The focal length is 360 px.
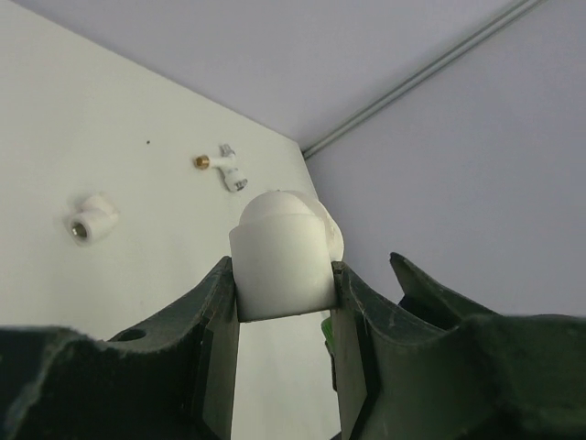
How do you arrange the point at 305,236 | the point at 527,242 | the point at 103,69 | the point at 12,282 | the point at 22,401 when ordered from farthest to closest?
the point at 527,242 → the point at 103,69 → the point at 12,282 → the point at 305,236 → the point at 22,401

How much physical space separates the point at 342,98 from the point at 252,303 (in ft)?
2.887

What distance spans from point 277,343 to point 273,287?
0.511 m

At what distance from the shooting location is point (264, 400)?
0.520m

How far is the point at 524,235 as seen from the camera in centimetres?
75.3

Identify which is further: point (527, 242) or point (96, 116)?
point (527, 242)

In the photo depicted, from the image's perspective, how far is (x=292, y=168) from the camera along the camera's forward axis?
93.9 centimetres

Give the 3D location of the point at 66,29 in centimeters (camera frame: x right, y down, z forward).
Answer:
(-34.5, -29.1, 53.9)

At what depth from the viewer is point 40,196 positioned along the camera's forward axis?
0.399m

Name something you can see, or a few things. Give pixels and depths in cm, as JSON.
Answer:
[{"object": "loose white pipe fitting", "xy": [92, 219], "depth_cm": 40.0}, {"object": "white faucet", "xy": [224, 167], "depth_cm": 67.5}]

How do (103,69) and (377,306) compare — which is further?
(103,69)

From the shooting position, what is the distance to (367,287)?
4.27 inches

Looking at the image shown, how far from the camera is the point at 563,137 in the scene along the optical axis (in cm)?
73.3

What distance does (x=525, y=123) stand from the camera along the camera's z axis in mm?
775

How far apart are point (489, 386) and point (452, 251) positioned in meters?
0.869

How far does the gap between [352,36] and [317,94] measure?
169 millimetres

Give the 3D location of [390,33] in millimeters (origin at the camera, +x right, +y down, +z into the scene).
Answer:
(206, -403, 762)

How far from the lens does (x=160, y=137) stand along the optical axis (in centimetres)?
59.6
